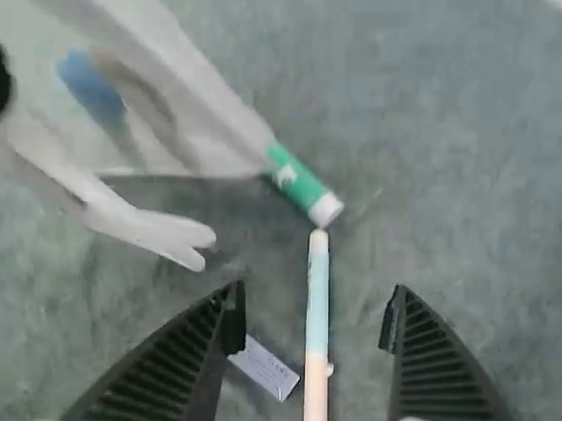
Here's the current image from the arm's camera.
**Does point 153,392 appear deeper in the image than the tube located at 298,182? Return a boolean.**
False

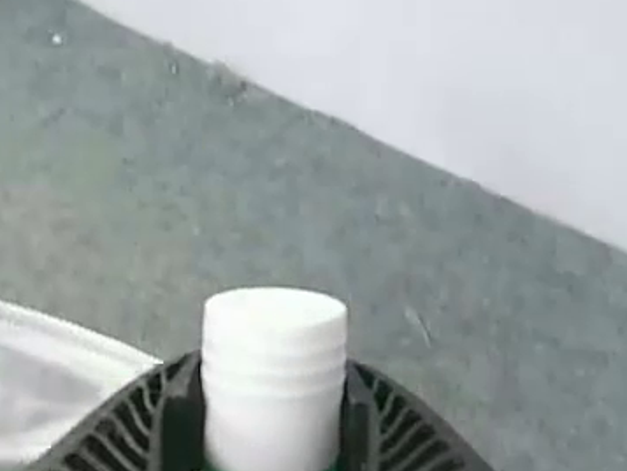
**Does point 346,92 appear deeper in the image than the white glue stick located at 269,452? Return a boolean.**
True

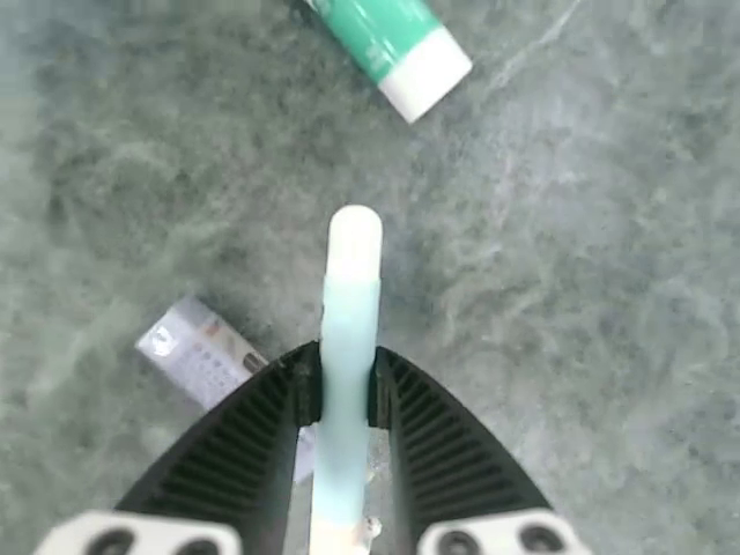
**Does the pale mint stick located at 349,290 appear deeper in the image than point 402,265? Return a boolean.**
False

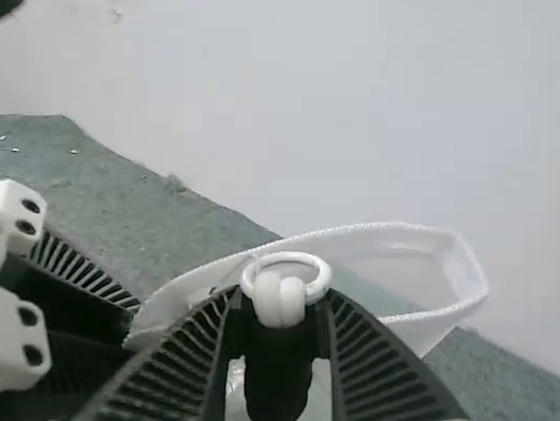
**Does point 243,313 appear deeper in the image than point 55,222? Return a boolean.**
False

